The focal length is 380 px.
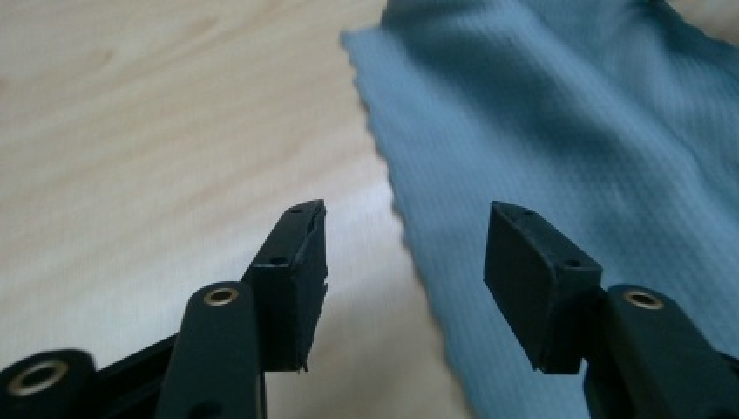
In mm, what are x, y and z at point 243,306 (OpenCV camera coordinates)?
(-21, 16, 63)

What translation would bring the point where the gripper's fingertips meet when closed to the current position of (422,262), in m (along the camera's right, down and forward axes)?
(0.009, 0.011, 0.017)

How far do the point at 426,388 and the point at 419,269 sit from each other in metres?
0.04

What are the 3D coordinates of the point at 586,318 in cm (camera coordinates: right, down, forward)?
(4.0, 2.0, 7.0)

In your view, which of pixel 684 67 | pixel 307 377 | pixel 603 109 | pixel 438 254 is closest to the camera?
pixel 307 377

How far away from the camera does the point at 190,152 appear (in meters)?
0.15

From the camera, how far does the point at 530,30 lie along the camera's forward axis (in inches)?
6.57

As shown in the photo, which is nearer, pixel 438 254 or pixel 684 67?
pixel 438 254

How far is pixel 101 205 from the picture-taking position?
13.5 centimetres

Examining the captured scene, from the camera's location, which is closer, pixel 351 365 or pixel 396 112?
pixel 351 365

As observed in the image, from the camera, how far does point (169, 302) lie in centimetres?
11.9

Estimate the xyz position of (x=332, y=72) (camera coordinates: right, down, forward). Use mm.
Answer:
(-17, -64, 175)

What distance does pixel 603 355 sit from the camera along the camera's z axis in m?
0.07

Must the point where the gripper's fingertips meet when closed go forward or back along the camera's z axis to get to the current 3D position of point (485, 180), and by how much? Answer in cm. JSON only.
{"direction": "forward", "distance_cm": 3.4}

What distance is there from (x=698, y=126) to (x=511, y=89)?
8.5 centimetres

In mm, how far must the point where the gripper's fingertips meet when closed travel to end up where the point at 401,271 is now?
20

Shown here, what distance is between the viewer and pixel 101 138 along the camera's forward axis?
15.0 cm

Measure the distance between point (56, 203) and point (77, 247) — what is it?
22 millimetres

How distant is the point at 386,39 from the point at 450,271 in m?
0.12

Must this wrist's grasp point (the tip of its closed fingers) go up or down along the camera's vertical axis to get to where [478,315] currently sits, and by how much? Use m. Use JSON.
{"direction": "down", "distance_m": 0.026}

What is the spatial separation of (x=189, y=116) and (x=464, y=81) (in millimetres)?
121

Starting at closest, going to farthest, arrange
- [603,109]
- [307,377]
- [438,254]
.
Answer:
[307,377], [438,254], [603,109]

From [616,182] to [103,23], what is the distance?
9.54 inches

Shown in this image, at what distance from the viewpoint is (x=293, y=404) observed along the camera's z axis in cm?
10.7

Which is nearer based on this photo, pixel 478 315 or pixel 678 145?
pixel 478 315

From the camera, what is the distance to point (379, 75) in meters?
0.18

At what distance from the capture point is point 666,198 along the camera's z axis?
0.14 meters
